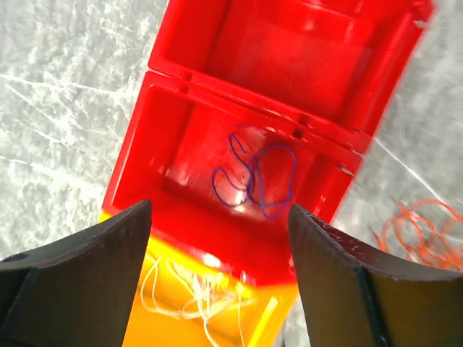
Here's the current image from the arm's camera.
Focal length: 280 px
Question: the yellow bin at pixel <271, 318> less than 0.078 m from the end effector fingertips
Yes or no?
Answer: No.

Question: Estimate the distance from the camera to the red tray at pixel <134, 155>. Answer in meters. Digits only.
Answer: 0.230

Question: Is the red tray at pixel <134, 155> leftwards compared to the claw? Yes or no?
Answer: Yes.

